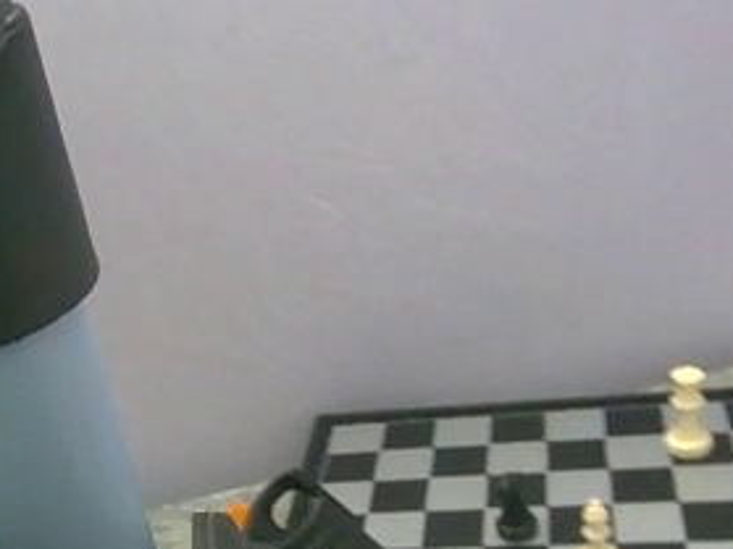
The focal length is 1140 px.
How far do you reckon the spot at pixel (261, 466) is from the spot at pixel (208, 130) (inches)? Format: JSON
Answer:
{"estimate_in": 10.1}
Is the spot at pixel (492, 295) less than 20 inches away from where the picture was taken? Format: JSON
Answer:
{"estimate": false}
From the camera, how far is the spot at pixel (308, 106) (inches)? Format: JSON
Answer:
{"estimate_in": 29.5}
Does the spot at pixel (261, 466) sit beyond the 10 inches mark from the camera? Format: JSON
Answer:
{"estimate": true}
